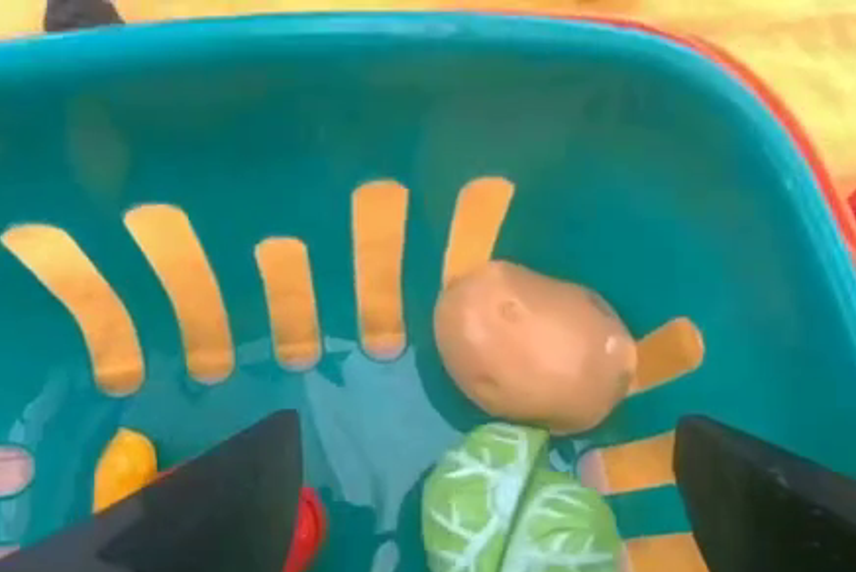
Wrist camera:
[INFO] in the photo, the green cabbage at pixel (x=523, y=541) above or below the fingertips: Below
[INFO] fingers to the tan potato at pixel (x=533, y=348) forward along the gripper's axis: 67 mm
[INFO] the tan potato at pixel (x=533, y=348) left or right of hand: Right
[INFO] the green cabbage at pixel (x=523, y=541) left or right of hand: Right
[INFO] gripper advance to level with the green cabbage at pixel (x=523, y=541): 39 mm
